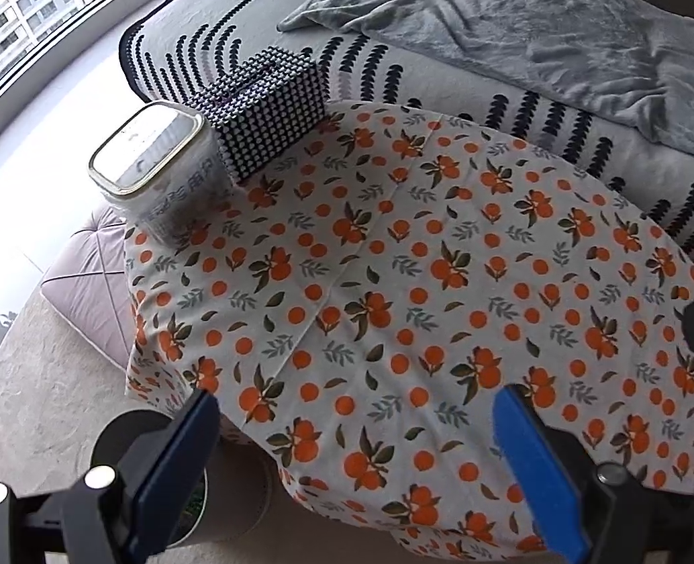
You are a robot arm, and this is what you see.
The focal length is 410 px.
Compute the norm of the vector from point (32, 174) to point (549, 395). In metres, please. The segment joining point (32, 174) and point (549, 395) has a length of 2.025 metres.
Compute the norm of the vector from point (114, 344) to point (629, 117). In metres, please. The segment joining point (114, 344) and point (629, 117) has a length of 1.104 metres.
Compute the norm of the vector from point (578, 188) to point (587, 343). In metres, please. The segment joining point (578, 188) and point (587, 343) has a length of 0.233 metres.
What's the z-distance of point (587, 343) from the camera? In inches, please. Looking through the camera, point (587, 343) is about 16.2 inches away.
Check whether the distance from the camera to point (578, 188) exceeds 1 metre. no
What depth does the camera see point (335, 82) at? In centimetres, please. Point (335, 82) lies at roughly 71.7 centimetres from the camera.
